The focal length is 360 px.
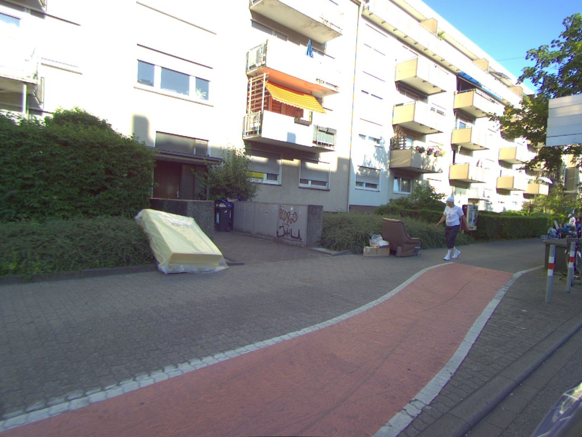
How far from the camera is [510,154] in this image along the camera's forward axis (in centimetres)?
3510

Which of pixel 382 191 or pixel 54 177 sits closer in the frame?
pixel 54 177

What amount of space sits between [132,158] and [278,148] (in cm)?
972

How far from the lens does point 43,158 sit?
7.03 metres

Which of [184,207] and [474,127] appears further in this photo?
[474,127]

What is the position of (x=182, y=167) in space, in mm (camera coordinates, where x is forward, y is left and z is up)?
(13659, 4153, 1868)

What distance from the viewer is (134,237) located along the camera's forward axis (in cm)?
624

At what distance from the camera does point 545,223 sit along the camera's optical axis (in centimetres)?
2087

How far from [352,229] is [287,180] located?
795 cm

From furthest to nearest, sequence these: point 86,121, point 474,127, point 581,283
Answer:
point 474,127 → point 86,121 → point 581,283

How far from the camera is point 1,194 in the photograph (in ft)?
22.0

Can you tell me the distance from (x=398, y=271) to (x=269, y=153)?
424 inches

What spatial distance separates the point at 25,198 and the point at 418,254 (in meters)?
9.55

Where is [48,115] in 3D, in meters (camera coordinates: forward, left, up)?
(9.25, 6.31, 2.58)

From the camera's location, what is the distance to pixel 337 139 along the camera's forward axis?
1781 cm

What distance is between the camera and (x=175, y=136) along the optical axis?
44.4ft

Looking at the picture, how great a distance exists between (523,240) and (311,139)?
1116cm

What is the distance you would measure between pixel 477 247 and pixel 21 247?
1309 cm

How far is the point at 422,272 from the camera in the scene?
7.54 metres

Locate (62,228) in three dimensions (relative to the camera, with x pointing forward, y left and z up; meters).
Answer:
(5.93, 3.80, -0.16)

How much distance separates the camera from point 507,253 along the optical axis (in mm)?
11939

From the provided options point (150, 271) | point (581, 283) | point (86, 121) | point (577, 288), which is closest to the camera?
point (150, 271)

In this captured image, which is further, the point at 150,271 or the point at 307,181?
the point at 307,181
